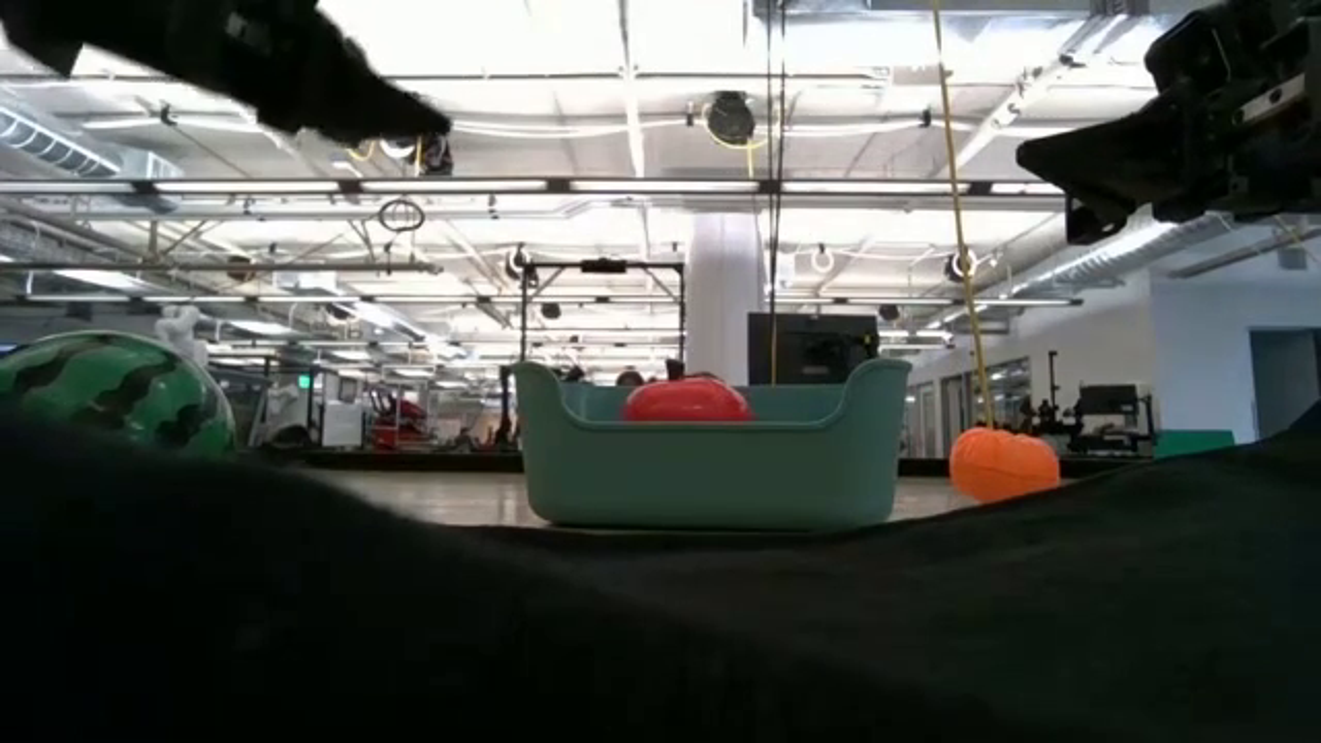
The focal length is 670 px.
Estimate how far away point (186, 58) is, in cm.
28.2
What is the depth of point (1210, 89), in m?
0.372
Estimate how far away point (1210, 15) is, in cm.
35.7
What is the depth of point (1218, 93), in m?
0.367
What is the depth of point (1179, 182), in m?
0.345
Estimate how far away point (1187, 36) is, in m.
0.375
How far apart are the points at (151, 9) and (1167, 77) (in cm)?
55.6
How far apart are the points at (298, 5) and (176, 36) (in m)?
0.120
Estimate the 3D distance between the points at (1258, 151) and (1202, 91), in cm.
5.2
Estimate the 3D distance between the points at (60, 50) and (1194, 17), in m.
0.611
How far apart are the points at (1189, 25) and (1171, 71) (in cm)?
2.7
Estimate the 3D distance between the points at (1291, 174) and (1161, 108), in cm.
7.2
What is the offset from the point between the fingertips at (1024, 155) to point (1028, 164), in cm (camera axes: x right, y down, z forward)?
0.0, 0.6, -0.5
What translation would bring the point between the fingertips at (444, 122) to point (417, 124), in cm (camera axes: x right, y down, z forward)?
-1.2, 0.4, -0.8
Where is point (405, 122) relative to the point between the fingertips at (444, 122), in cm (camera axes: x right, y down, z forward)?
-1.8, 0.4, -1.0
